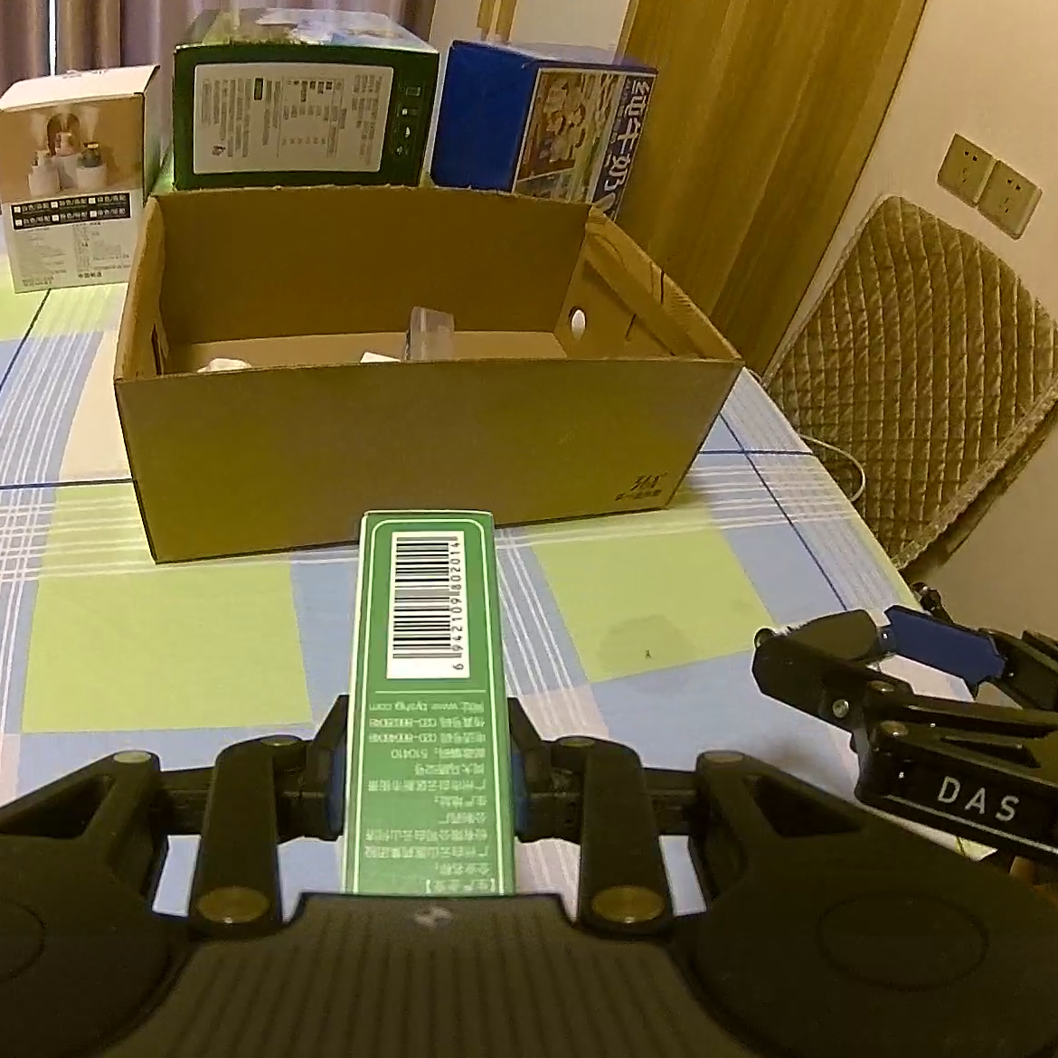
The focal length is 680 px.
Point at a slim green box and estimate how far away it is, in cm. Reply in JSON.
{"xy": [427, 808], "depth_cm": 10.8}
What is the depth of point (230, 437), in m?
0.30
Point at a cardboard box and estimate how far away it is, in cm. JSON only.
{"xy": [80, 138], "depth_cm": 41.3}
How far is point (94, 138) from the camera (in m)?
0.42
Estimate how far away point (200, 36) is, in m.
0.39
